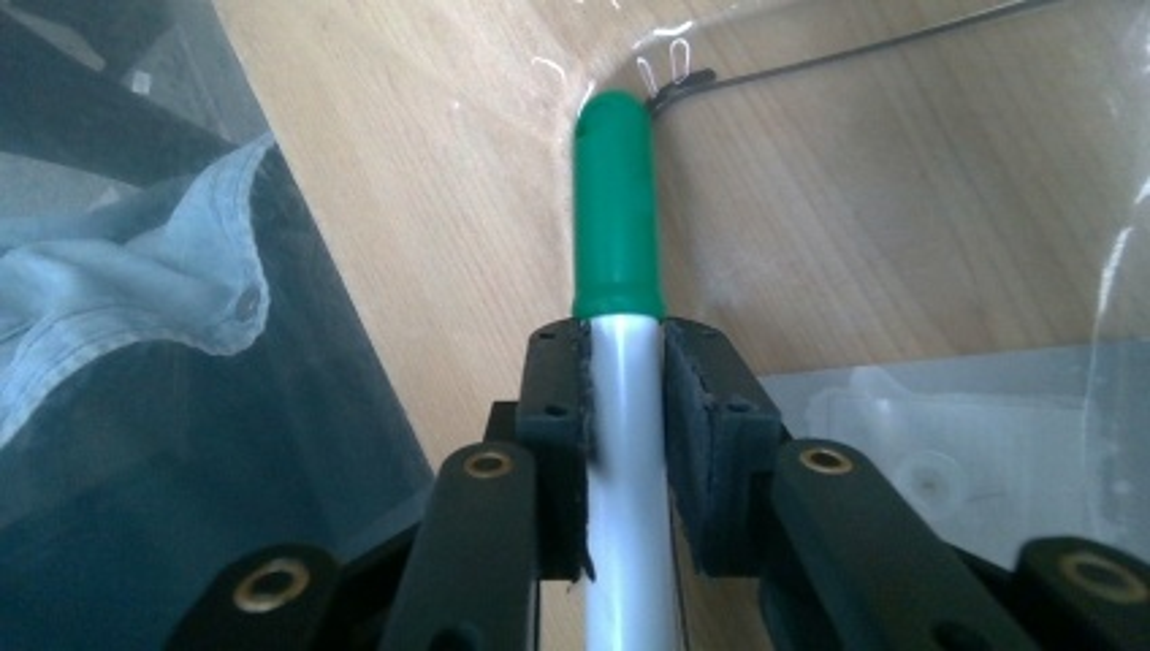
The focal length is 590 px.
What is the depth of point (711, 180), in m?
0.12
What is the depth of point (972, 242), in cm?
10.8
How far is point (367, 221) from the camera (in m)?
0.16
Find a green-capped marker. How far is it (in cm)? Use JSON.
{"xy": [617, 226], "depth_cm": 9.8}
